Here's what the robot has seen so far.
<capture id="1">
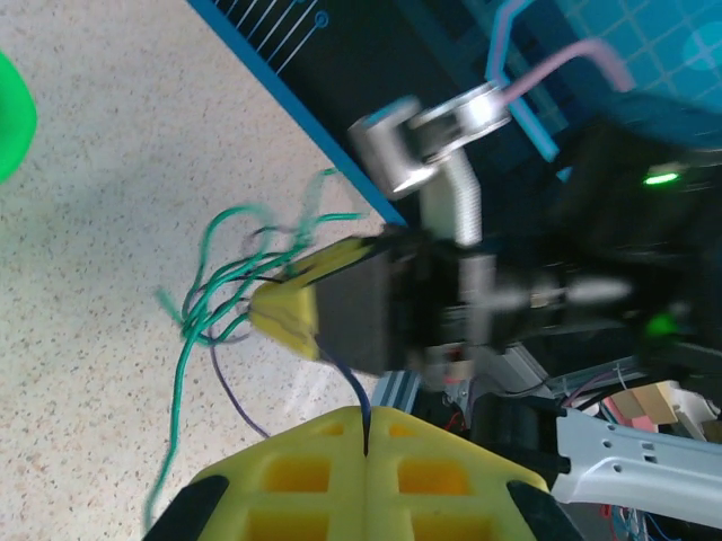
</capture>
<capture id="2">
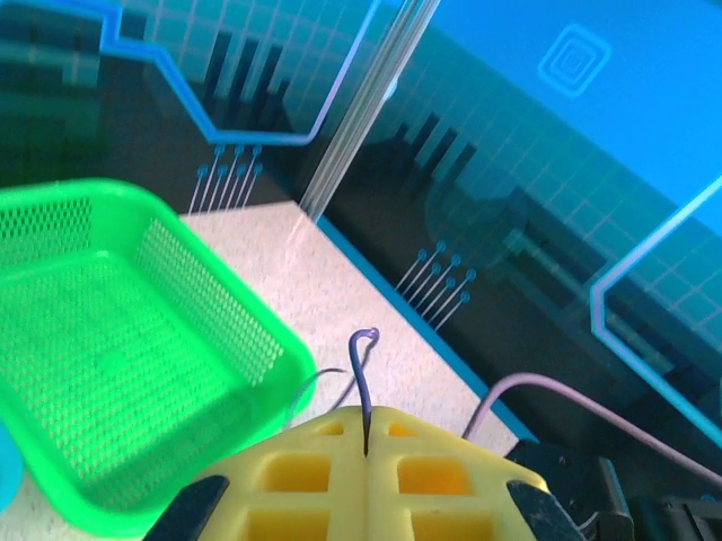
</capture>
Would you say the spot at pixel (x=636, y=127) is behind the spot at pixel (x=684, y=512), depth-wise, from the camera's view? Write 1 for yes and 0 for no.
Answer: 1
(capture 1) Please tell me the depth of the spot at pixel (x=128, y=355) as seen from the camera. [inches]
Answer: It's roughly 12.0 inches from the lens.
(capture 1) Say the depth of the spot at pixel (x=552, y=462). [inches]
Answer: Roughly 13.1 inches from the viewpoint.
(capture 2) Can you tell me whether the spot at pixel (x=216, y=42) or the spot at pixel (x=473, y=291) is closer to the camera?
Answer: Closer: the spot at pixel (x=216, y=42)
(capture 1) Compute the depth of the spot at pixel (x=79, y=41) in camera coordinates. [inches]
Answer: The spot at pixel (x=79, y=41) sits about 15.1 inches away.
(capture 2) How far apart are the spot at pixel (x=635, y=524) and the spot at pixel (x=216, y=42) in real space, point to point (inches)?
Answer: ~24.8 inches
